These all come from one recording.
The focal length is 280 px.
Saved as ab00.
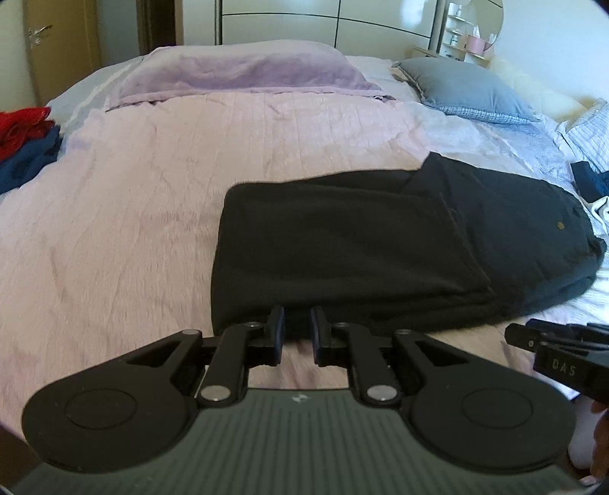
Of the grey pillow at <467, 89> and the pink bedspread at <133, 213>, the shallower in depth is the pink bedspread.
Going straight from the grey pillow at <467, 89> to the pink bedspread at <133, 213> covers 33.7 inches.
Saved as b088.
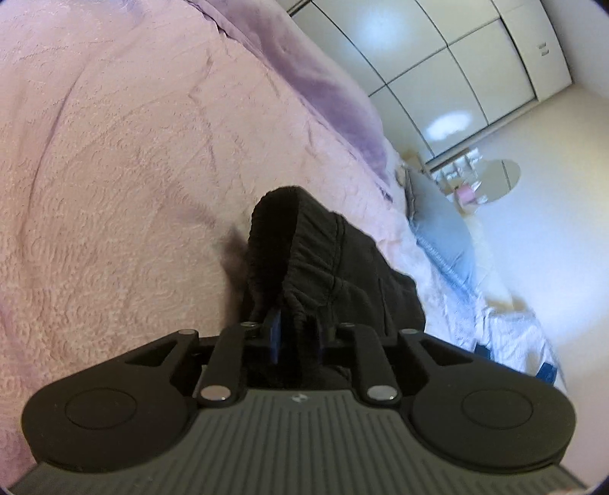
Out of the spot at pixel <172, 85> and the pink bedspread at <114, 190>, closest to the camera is the pink bedspread at <114, 190>.
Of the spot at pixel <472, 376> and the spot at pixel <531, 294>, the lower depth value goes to the spot at pixel <472, 376>.
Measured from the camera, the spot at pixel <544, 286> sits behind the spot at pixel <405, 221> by 12.8 inches.
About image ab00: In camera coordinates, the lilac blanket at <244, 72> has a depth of 22.7 inches.
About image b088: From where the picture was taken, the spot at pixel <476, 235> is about 56.2 inches away.
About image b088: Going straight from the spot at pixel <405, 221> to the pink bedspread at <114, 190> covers 29.2 inches.
